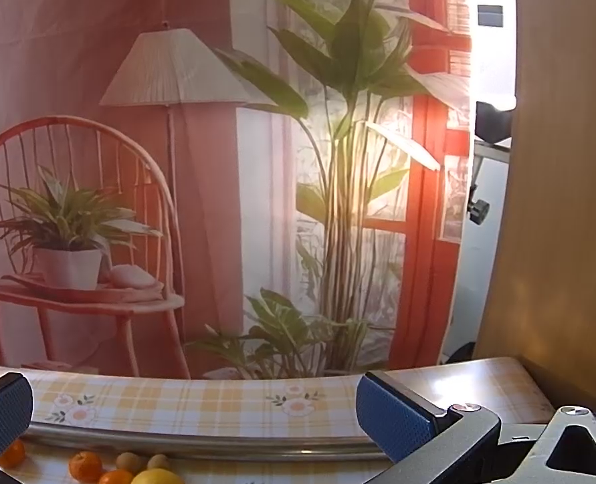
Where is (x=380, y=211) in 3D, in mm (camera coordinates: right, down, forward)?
(136, -50, 816)

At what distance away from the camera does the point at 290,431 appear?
539 mm

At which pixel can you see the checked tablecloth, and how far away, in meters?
(191, 403), 0.578 meters

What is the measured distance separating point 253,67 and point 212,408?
1.618 feet

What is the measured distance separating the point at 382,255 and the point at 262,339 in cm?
27.2

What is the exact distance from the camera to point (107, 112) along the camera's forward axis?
0.747m

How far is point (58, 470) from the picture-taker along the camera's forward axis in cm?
44.8

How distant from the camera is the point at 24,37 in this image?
687 millimetres

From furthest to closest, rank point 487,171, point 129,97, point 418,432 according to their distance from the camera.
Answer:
point 487,171
point 129,97
point 418,432

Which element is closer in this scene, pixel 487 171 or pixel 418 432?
pixel 418 432

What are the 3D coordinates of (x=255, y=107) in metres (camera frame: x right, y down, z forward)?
(-0.062, -0.207, 0.754)

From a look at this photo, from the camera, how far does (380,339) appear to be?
896 mm

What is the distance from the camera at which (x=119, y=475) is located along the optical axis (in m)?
0.421

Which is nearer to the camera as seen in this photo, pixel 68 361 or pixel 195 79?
pixel 195 79

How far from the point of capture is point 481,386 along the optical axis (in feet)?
2.020

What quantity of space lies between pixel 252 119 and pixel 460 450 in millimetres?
725

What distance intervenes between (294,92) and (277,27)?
0.105 meters

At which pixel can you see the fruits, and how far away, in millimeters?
(144, 480), 398 millimeters

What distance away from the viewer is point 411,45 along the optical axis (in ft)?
2.351
